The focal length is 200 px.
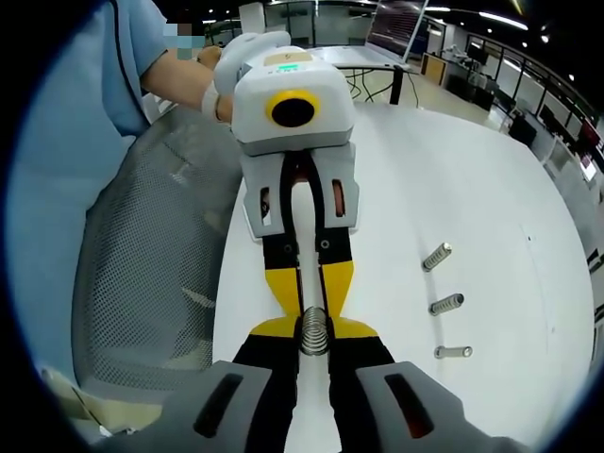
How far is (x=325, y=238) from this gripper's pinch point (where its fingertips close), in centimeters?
5.7

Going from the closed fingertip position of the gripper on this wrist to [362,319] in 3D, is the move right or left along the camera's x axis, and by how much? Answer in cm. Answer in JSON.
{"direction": "right", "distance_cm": 5.4}

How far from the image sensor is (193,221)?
258 mm

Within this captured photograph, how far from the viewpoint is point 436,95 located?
243.2 cm

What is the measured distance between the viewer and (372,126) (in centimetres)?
40.6

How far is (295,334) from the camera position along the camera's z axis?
0.089 meters

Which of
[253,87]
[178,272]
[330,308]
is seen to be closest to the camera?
[253,87]

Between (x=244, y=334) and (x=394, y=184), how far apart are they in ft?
1.007

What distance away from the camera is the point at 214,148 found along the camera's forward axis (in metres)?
0.305

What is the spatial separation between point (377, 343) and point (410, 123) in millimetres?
535

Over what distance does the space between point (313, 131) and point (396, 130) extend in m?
0.394

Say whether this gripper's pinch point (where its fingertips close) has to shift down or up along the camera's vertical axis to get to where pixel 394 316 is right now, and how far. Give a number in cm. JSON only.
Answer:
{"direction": "down", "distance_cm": 3.6}

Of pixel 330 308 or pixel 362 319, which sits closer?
pixel 330 308

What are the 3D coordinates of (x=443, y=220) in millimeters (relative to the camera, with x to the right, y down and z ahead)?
(207, -16, 263)

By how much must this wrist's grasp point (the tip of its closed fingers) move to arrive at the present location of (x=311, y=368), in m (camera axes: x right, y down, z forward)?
(-0.002, 0.084, 0.050)

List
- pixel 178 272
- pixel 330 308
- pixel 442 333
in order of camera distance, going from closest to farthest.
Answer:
pixel 330 308 < pixel 442 333 < pixel 178 272

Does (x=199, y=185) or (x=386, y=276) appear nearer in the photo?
(x=386, y=276)

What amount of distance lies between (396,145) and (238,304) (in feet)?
1.326

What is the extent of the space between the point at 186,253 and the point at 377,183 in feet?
1.000

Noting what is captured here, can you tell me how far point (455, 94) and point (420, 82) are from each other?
82.7cm

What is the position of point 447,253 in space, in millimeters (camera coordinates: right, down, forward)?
(149, 25, 179)

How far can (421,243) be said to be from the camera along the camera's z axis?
245mm

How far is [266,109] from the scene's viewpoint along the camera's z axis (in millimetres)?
87

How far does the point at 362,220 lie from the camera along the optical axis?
0.270m

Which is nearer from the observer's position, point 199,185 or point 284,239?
point 284,239

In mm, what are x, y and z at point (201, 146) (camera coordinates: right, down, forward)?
(-185, -142, 282)

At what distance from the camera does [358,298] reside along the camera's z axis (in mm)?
214
